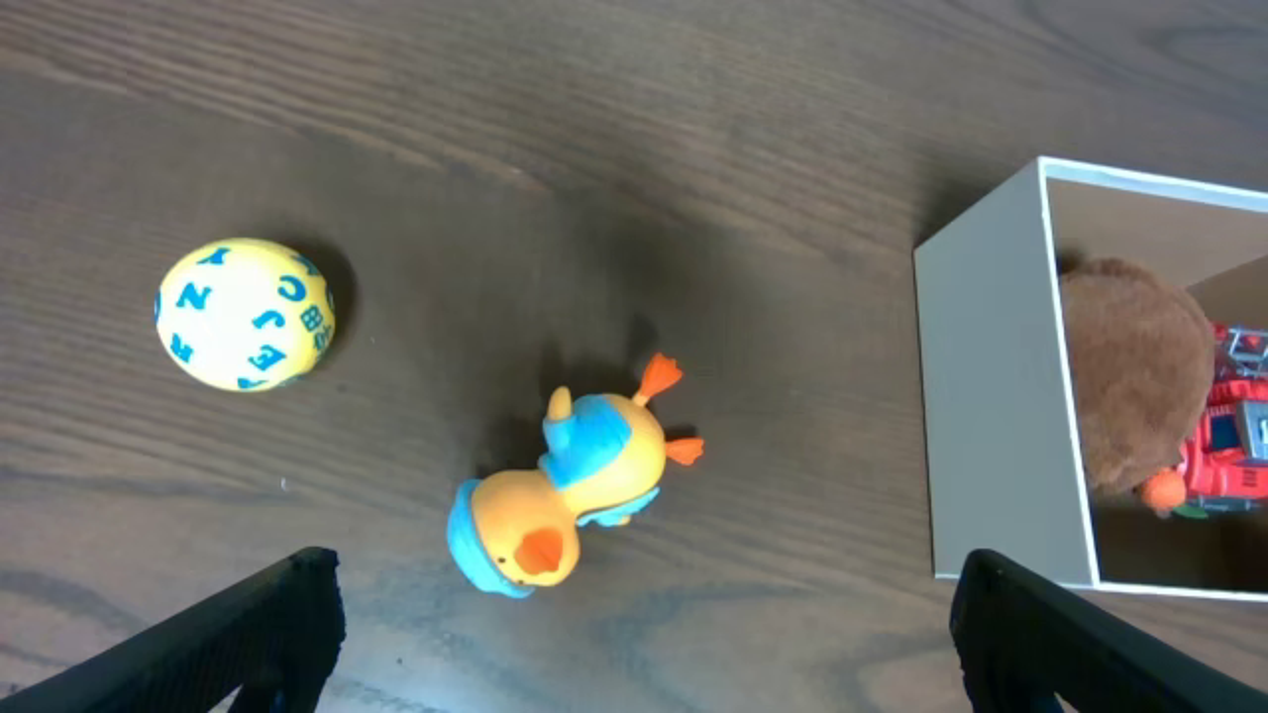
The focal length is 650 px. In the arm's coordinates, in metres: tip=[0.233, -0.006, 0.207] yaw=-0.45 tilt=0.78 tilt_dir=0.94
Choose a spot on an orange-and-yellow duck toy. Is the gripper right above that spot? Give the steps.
Orange-and-yellow duck toy: pixel (522, 511)
Going straight down, the gripper lands at: (559, 568)
Gap right in the image ≈ -0.017 m
Gap up in the image ≈ 0.021 m
Image right, in the arm's axes = (cos(yaw), sin(yaw)) = (cos(-0.45), sin(-0.45)) = (0.900, -0.435)
Image up, in the arm's axes = (-sin(yaw), cos(yaw)) = (0.435, 0.900)
Move = gap right · image right + gap up · image up = -0.017 · (0.900, -0.435) + 0.021 · (0.435, 0.900) = (-0.006, 0.026) m
Target = tip + move = (0.233, -0.006) + (-0.006, 0.026) = (0.227, 0.020) m
Distance to move = √((-0.006)² + 0.026²) = 0.027 m
Lined up (within 0.02 m)? 0.027 ≥ 0.02, so no
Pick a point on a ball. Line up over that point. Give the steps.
Ball: pixel (244, 304)
Going straight down, the gripper lands at: (559, 568)
Gap right in the image ≈ -0.129 m
Gap up in the image ≈ 0.097 m
Image right, in the arm's axes = (cos(yaw), sin(yaw)) = (cos(-0.45), sin(-0.45)) = (0.900, -0.435)
Image up, in the arm's axes = (-sin(yaw), cos(yaw)) = (0.435, 0.900)
Move = gap right · image right + gap up · image up = -0.129 · (0.900, -0.435) + 0.097 · (0.435, 0.900) = (-0.074, 0.143) m
Target = tip + move = (0.233, -0.006) + (-0.074, 0.143) = (0.159, 0.137) m
Distance to move = √((-0.074)² + 0.143²) = 0.161 m
Already lined up (within 0.02 m)? 0.161 ≥ 0.02, so no
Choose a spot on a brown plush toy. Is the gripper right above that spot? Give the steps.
Brown plush toy: pixel (1138, 327)
Going straight down, the gripper lands at: (559, 568)
Gap right in the image ≈ 0.257 m
Gap up in the image ≈ 0.109 m
Image right, in the arm's axes = (cos(yaw), sin(yaw)) = (cos(-0.45), sin(-0.45)) = (0.900, -0.435)
Image up, in the arm's axes = (-sin(yaw), cos(yaw)) = (0.435, 0.900)
Move = gap right · image right + gap up · image up = 0.257 · (0.900, -0.435) + 0.109 · (0.435, 0.900) = (0.279, -0.014) m
Target = tip + move = (0.233, -0.006) + (0.279, -0.014) = (0.512, -0.020) m
Distance to move = √(0.279² + (-0.014)²) = 0.279 m
Lined up (within 0.02 m)? 0.279 ≥ 0.02, so no
